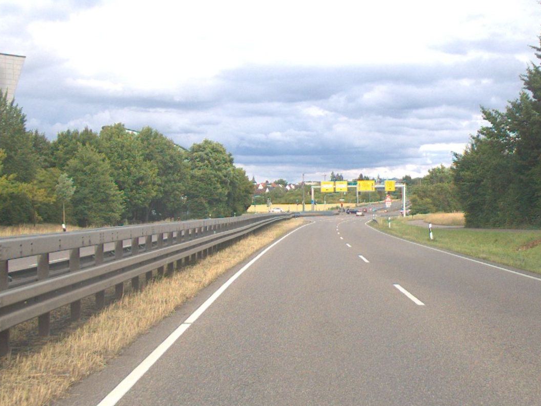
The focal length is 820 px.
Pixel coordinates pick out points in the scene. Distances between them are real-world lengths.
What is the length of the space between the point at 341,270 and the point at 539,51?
33333 millimetres

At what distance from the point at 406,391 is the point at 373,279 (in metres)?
11.9

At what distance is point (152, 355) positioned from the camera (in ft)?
28.9

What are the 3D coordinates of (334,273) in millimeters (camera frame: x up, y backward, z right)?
(-1660, -20102, 1568)

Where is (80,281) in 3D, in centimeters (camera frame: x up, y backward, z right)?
(-86, -964, -217)

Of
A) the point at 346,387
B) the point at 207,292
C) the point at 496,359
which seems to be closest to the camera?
the point at 346,387

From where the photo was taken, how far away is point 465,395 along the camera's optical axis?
269 inches

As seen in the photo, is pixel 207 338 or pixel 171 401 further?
pixel 207 338

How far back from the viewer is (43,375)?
7.37 metres

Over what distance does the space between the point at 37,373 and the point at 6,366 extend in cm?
46

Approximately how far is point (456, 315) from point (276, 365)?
4693 millimetres

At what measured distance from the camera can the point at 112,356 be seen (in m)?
8.55

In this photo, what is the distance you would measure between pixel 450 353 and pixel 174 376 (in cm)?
306

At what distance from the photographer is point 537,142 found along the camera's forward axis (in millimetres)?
51029

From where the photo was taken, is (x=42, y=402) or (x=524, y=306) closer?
(x=42, y=402)

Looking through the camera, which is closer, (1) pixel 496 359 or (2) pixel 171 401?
(2) pixel 171 401

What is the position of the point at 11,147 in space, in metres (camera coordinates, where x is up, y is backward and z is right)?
(4.16, -66.28, -20.26)

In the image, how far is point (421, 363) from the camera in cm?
826

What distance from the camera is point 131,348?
30.5ft

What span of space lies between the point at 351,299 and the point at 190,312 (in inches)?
130

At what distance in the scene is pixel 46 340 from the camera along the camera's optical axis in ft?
31.3

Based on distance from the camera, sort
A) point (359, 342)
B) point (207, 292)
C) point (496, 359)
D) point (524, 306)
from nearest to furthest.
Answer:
1. point (496, 359)
2. point (359, 342)
3. point (524, 306)
4. point (207, 292)

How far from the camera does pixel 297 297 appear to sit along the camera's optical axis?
1475 centimetres
